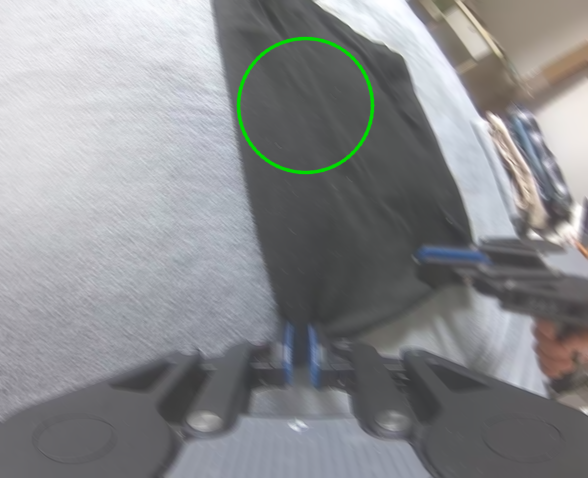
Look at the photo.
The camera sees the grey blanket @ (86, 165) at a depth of 14.1 centimetres.
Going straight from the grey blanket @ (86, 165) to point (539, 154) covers 70.4 centimetres.
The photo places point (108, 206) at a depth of 14.5 centimetres.
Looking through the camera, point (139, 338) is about 13.7 centimetres away.
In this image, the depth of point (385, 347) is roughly 22.1 centimetres.
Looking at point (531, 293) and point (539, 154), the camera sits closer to point (531, 293).
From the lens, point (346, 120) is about 24.6 centimetres away.
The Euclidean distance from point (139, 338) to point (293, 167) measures 13.6 centimetres.
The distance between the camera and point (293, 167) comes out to 20.2 centimetres.
